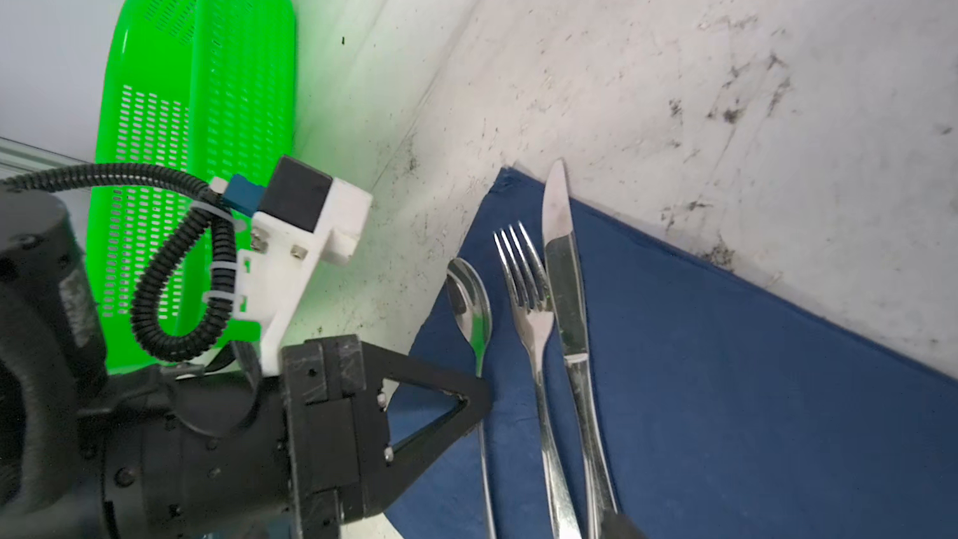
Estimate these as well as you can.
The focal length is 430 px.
Input: Ignoring the half of the frame that the part of the green plastic basket located at x=198, y=89 is missing from, which half remains to look at, right or left?
Output: Left
Input: Sorting detections by x descending, would the green plastic basket located at x=198, y=89 come before or after an object sitting exactly at the image centre?
Output: After
